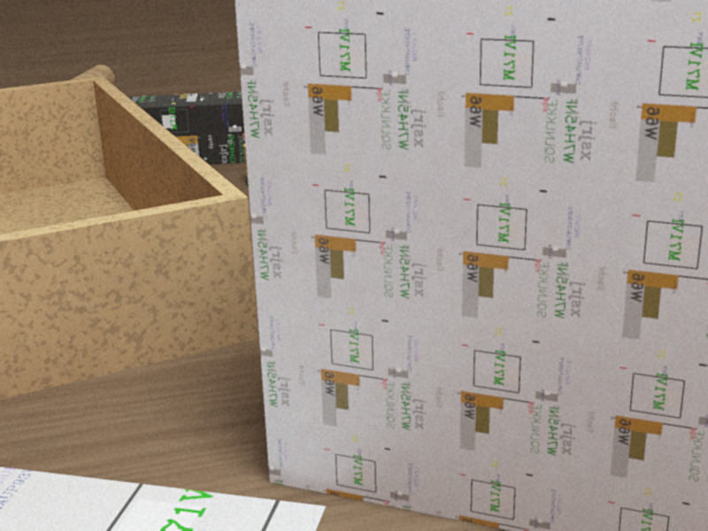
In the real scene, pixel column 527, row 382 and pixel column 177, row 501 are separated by 143 mm, point to point.
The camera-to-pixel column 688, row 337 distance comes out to 315 mm.
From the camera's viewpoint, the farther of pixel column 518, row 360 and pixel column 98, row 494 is pixel column 98, row 494.
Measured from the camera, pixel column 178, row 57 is 1153 mm away.
